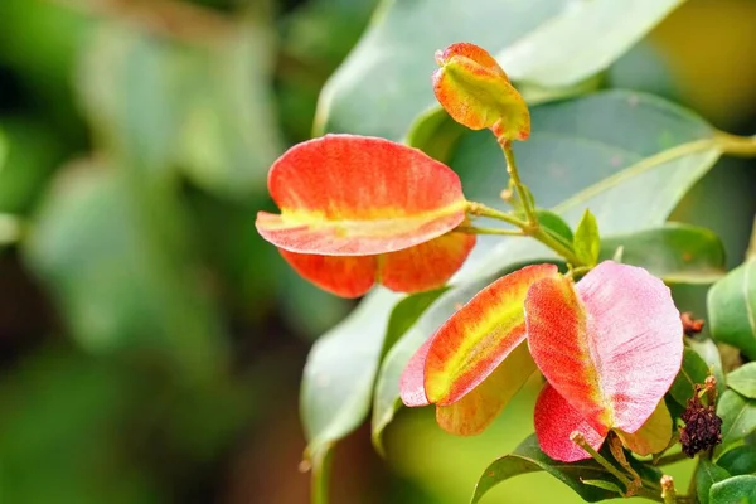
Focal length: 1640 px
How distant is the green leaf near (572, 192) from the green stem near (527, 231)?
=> About 5.1 cm.
